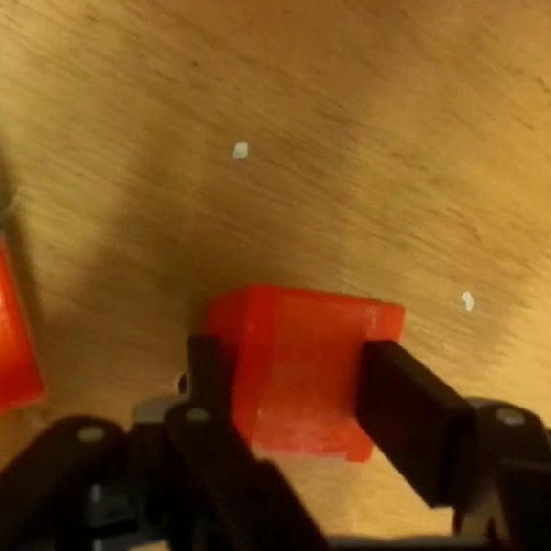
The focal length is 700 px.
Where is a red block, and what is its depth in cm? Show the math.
Position in the image: (294, 334)
Opposite edges: (285, 450), (308, 291)
Size in pixels = √((308 - 285)² + (450 - 291)²) = 161 px
Physical size ≈ 3.7 cm
Depth = focal length · physical size / size in pixels = 700 · 3.7 / 161 = 16.1 cm
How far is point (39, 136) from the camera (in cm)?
17.1
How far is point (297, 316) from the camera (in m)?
0.158
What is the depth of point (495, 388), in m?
0.217
